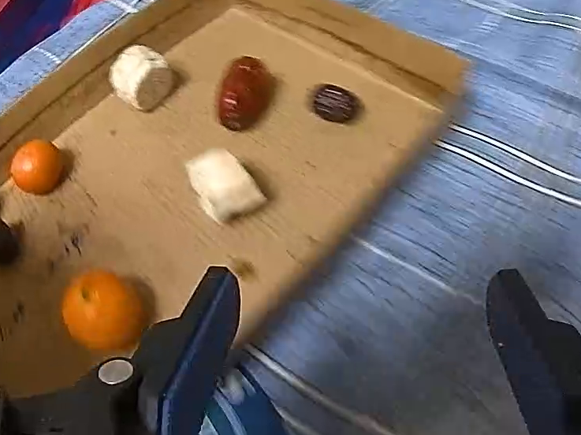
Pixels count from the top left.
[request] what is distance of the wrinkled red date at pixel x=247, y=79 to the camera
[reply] 257 millimetres.
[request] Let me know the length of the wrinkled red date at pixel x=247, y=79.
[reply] 42 millimetres.
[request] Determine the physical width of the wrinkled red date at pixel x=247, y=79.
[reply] 28 millimetres.
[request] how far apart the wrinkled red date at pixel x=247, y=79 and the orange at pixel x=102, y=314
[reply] 144 millimetres.
